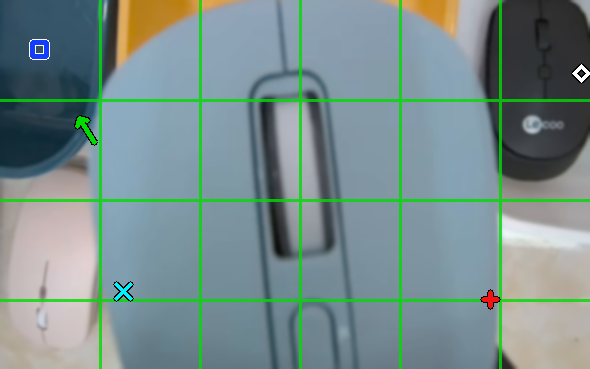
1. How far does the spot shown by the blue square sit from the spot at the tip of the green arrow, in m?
0.048 meters.
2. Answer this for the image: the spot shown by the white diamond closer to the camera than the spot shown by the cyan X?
No.
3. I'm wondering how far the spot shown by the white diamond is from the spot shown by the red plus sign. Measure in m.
0.223 meters.
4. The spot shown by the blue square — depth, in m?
0.304 meters.
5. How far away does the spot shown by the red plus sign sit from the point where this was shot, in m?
0.065 meters.
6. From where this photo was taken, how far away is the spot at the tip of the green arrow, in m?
0.307 meters.
